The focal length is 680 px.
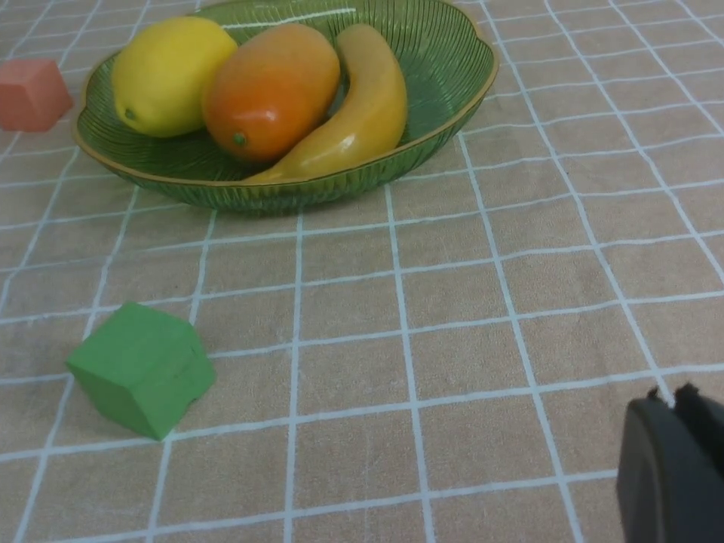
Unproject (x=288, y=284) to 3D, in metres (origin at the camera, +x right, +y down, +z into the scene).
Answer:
(-0.035, 0.006, 0.332)

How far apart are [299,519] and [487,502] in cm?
6.6

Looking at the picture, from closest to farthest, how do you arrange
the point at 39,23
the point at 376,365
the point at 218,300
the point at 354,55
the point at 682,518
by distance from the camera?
the point at 682,518 → the point at 376,365 → the point at 218,300 → the point at 354,55 → the point at 39,23

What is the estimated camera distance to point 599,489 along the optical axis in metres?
0.233

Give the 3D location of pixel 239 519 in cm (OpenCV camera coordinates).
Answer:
(-4.3, 8.8, 24.4)

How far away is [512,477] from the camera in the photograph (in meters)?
0.240

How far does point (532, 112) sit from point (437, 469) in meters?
0.257

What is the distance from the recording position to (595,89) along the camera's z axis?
17.09 inches

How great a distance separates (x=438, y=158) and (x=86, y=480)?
0.806 ft

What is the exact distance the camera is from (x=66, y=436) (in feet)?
0.926

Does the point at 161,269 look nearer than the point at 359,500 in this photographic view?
No

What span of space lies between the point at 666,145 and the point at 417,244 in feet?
0.519

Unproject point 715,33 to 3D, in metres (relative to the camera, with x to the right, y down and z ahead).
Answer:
(0.247, -0.167, 0.471)

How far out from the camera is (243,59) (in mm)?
381

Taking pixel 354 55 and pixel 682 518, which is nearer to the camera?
pixel 682 518

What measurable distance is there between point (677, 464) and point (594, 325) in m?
0.209

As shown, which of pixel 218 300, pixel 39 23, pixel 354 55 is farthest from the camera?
pixel 39 23

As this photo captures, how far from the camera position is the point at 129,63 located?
39.7cm

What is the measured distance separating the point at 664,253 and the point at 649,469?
9.94 inches

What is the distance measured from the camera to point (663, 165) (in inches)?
14.37

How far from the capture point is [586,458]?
0.242 meters

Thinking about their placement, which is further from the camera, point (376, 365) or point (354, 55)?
point (354, 55)

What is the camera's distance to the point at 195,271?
0.348 metres
